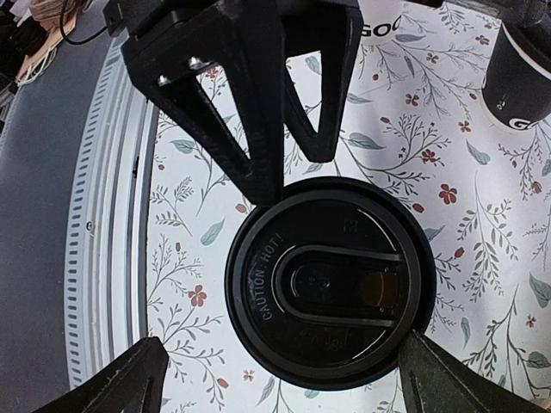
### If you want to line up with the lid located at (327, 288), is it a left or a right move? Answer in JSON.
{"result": "right"}

